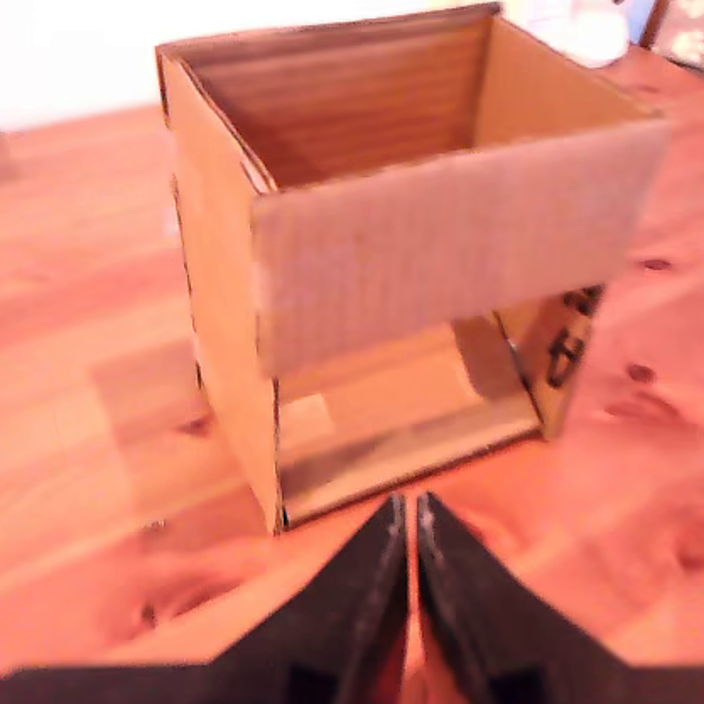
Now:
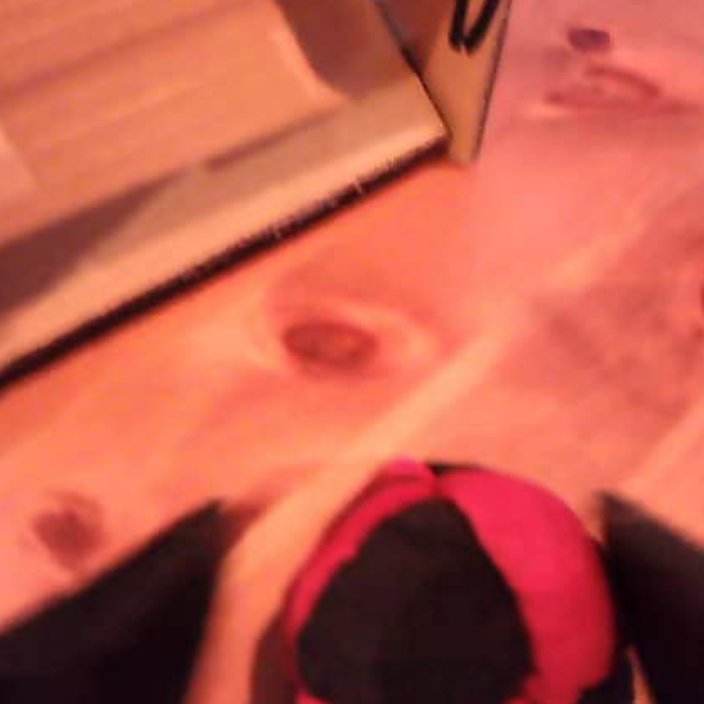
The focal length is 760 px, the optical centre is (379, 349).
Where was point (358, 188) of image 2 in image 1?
[487, 448]
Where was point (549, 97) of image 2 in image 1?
[607, 407]
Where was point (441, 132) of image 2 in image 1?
[537, 423]
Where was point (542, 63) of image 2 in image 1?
[607, 385]
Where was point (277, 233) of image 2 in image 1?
[440, 467]
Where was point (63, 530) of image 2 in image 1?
hidden
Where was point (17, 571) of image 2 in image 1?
hidden
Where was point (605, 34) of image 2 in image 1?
[652, 371]
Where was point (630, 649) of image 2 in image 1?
on the gripper
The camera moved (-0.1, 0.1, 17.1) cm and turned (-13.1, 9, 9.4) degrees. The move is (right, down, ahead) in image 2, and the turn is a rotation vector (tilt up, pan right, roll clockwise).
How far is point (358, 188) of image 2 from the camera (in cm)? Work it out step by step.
In image 1: (487, 448)
Lens distortion: small
Without the rotation = (487, 448) rotated by (13.1, -9, -9.4) degrees = (367, 265)
Parallax in y = 265 − 188 = 77 px
Pixels from centre = 265 − 349 = -84 px
Depth = (focal length × move down − pixels from centre × move ahead) ÷ parallax = (760 × 0.1 − (-84) × 17.1) ÷ 77 = (76 − (-1436.4)) ÷ 77 = 1512.4 ÷ 77 = 19.6 cm
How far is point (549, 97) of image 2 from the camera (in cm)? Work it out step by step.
In image 1: (607, 407)
Lens distortion: small
Without the rotation = (607, 407) rotated by (13.1, -9, -9.4) degrees = (476, 206)
Parallax in y = 206 − 97 = 109 px
Pixels from centre = 206 − 349 = -143 px
Depth = (focal length × move down − pixels from centre × move ahead) ÷ parallax = (760 × 0.1 − (-143) × 17.1) ÷ 109 = (76 − (-2445.3)) ÷ 109 = 2521.3 ÷ 109 = 23.1 cm
